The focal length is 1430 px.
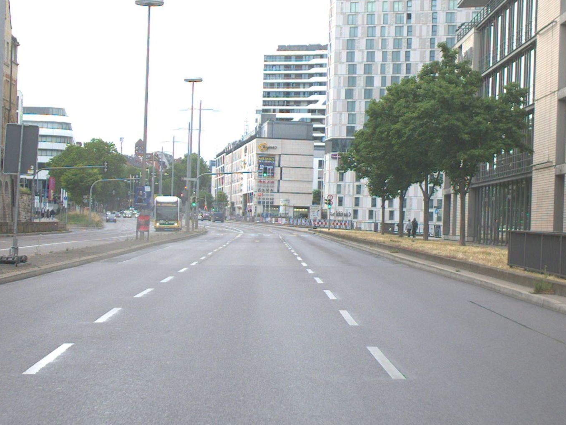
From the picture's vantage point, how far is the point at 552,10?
7523 centimetres

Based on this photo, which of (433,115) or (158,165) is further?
(158,165)

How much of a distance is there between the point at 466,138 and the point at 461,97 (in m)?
2.44

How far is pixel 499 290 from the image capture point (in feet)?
90.8

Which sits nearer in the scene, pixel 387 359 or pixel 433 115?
pixel 387 359

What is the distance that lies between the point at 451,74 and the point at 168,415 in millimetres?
57005

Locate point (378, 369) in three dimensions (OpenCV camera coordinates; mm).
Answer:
(917, 1489, 13691)

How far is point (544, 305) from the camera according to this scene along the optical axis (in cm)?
2350

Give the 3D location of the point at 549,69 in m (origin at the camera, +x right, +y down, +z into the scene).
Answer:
(14.04, -7.48, 75.93)

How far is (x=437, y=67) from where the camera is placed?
80336 mm

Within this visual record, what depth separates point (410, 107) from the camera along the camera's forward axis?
78.7 metres

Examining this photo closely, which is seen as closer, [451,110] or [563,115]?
[451,110]

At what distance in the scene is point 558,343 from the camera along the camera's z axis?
16.6m

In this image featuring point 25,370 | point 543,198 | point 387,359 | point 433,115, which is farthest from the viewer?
point 543,198

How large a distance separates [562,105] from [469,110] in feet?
26.6

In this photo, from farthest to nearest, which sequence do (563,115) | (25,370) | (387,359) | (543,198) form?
(543,198)
(563,115)
(387,359)
(25,370)

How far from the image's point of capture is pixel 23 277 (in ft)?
100

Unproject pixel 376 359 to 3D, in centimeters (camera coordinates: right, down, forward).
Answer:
(96, 150, 1471)

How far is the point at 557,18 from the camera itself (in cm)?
7452

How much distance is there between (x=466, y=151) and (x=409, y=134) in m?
13.7

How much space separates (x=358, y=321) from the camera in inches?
766

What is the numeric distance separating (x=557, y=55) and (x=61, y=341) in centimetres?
6127

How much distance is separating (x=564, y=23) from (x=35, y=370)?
62.6m
